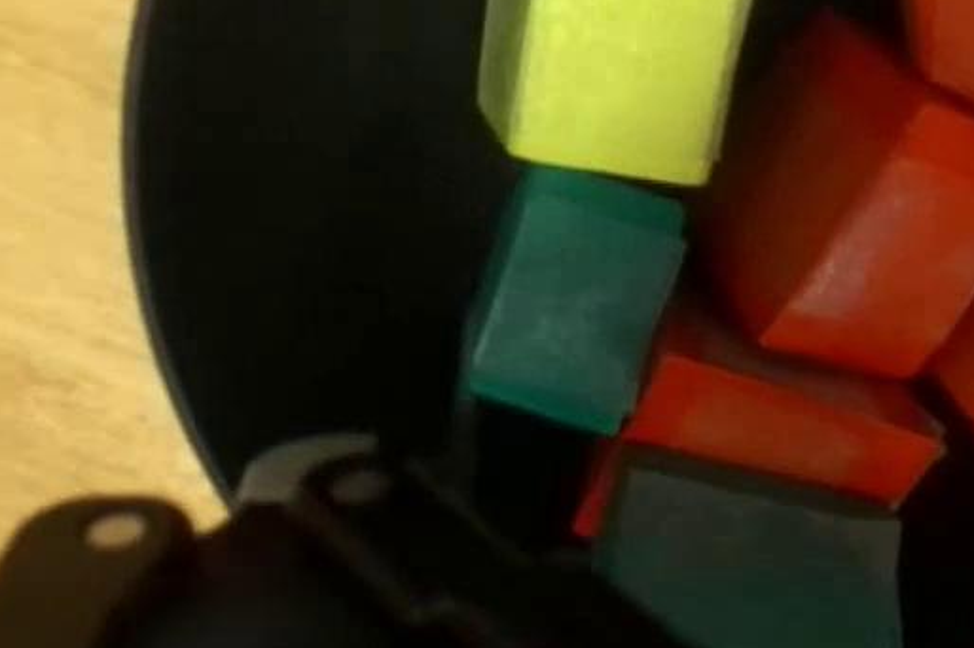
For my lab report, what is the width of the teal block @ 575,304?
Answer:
about 25 mm
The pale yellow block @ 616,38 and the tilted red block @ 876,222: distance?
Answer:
about 42 mm
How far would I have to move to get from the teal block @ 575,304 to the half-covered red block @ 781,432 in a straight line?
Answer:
about 33 mm
